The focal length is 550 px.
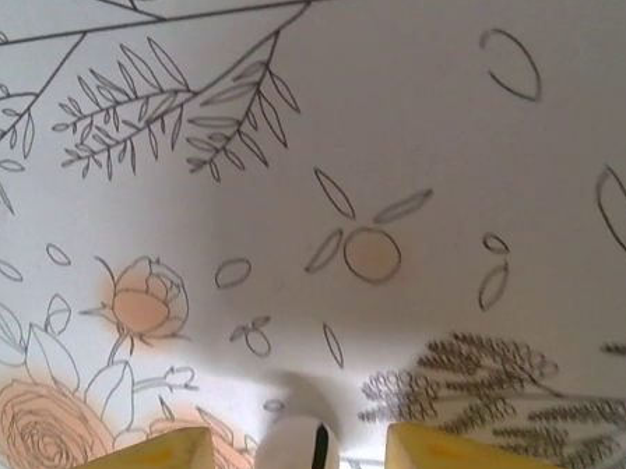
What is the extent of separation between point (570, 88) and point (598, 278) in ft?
0.088

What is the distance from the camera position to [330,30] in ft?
0.257

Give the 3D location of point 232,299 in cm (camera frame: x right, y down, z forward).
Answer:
(-1.5, 1.2, 9.9)

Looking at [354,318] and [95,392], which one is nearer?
[354,318]

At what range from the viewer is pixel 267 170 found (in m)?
0.089

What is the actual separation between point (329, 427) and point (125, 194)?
0.057 meters

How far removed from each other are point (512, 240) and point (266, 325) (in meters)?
0.044

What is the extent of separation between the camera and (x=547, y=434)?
8.8 centimetres

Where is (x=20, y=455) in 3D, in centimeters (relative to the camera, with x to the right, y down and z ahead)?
(-7.6, 5.7, 13.6)

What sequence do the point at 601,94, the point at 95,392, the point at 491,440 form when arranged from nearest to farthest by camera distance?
the point at 601,94 → the point at 491,440 → the point at 95,392

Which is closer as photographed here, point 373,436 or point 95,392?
point 373,436

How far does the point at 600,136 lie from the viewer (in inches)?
2.84

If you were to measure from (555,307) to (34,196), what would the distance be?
0.096 meters

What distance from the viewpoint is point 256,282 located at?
0.096 meters

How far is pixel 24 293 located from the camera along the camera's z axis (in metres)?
0.116

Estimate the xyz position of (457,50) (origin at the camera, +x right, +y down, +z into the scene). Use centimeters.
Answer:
(1.9, -2.5, 7.4)

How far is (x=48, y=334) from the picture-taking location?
0.118m

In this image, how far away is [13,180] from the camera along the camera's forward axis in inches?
4.20

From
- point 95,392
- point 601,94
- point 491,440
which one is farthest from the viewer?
point 95,392

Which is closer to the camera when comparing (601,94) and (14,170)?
(601,94)

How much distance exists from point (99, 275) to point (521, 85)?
8.3 cm

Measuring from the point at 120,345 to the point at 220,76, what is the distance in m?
0.060

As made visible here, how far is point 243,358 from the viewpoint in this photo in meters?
0.102
